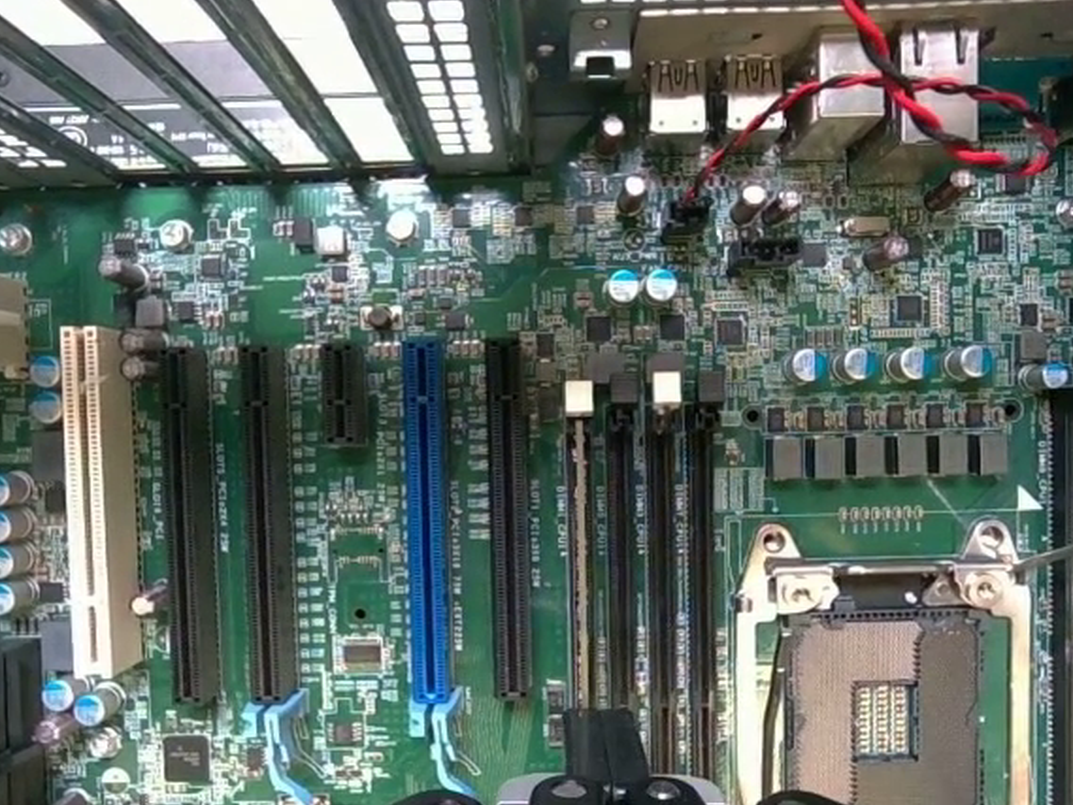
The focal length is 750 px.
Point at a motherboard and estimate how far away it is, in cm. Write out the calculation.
Location: (412, 470)
Edges: (3, 511), (1053, 490)
Size in pixels = sqrt((1053 - 3)**2 + (511 - 490)**2) = 1050 px
Real size ~ 26.9 cm
Distance from the camera = focal length * real size / size in pixels = 750 * 26.9 / 1050 = 19.2 cm
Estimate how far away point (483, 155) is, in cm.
17.9
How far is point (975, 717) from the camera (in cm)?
19.0
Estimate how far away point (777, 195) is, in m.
0.178
